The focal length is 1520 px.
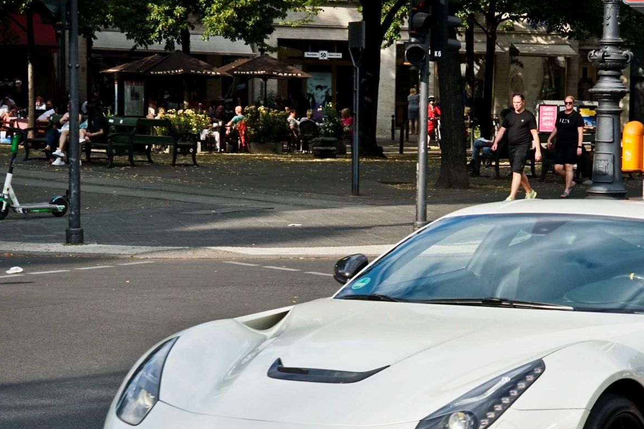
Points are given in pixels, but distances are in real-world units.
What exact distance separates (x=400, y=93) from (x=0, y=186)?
30.3m

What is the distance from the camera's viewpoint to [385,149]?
155ft

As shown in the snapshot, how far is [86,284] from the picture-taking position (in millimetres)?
15081

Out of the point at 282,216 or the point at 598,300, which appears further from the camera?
the point at 282,216

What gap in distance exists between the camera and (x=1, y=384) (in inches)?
373

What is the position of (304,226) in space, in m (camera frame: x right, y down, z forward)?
(-0.24, 0.16, 21.48)

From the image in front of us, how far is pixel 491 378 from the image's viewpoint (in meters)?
4.98

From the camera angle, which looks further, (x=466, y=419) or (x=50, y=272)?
(x=50, y=272)

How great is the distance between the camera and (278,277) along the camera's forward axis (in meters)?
15.7

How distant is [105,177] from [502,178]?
860 centimetres

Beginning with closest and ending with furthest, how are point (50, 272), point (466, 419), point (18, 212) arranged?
point (466, 419), point (50, 272), point (18, 212)

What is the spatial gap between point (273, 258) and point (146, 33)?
3070 centimetres

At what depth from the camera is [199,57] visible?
5387 cm

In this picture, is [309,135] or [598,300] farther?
[309,135]

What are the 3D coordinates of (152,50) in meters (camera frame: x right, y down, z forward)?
(-6.23, -6.05, 57.69)

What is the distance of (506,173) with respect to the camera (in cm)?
3517

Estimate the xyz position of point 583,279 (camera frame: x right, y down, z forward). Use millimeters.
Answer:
(1045, 258, 6034)

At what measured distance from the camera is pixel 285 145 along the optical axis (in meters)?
43.1

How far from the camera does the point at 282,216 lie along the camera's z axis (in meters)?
22.9

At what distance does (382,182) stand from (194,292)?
16685 millimetres

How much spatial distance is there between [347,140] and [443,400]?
38878 millimetres

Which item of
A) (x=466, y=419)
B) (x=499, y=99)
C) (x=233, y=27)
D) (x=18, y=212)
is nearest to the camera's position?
(x=466, y=419)

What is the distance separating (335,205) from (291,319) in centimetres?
1890
